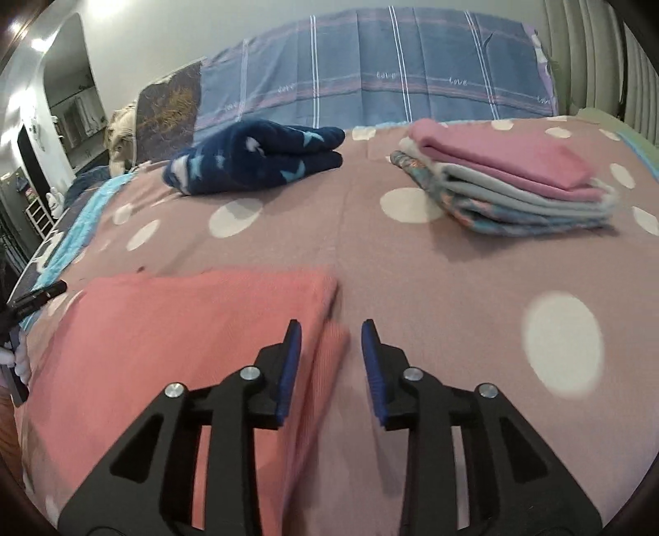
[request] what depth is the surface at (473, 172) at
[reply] Its depth is about 15.1 cm.
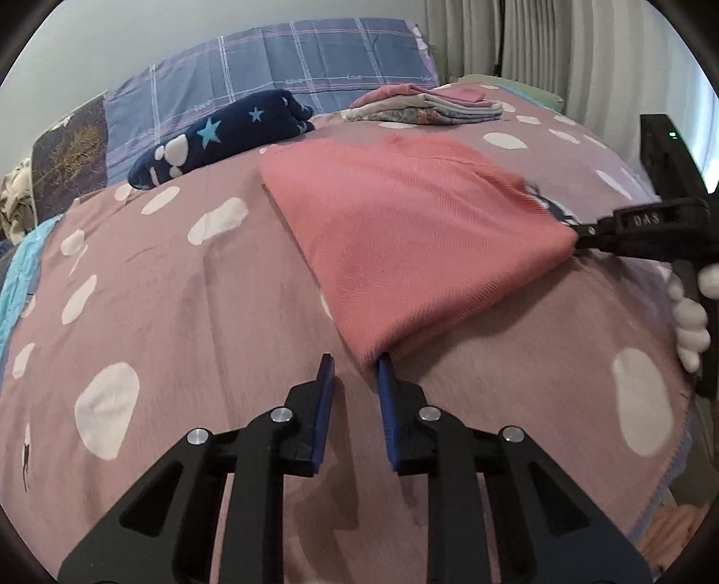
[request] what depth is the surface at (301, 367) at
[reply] Its depth is about 12.7 cm.
